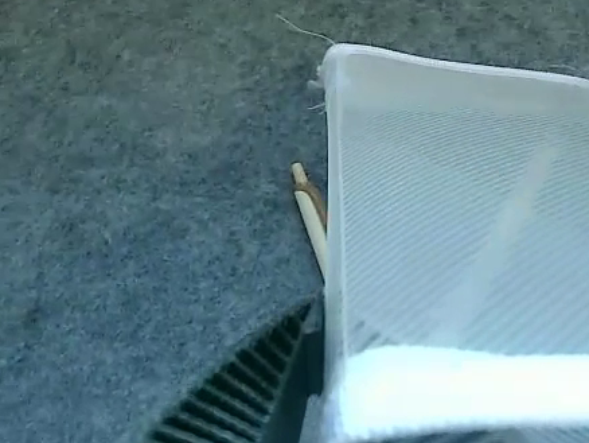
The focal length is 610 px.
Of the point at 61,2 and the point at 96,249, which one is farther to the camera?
the point at 61,2

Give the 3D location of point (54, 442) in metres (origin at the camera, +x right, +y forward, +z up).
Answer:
(-0.107, 0.283, -0.099)

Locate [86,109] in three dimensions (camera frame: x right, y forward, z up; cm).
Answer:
(-11.3, 34.3, 6.1)

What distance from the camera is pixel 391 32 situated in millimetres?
319

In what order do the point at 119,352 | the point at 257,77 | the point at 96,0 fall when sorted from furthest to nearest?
the point at 96,0 → the point at 257,77 → the point at 119,352

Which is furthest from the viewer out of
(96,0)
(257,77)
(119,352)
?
(96,0)

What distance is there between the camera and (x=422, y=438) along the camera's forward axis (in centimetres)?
8.6

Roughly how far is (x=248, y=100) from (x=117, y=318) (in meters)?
0.128

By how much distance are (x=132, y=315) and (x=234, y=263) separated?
0.178 ft

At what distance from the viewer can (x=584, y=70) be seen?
0.289 m

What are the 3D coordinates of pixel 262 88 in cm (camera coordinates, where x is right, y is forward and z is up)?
(-1.7, 32.4, 7.0)

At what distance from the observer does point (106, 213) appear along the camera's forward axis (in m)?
0.318

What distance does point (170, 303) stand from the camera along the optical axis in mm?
294

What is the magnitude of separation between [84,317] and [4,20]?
0.643 feet

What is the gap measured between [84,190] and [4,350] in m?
0.086

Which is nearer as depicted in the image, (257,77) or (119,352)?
(119,352)

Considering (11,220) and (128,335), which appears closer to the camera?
(128,335)

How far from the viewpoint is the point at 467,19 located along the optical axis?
12.32 inches

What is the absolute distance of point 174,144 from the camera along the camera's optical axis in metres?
0.323

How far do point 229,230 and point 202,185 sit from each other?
3.0cm

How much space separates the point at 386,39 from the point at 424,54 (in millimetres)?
22

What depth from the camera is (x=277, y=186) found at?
11.90 inches

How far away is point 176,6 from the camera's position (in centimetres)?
35.5
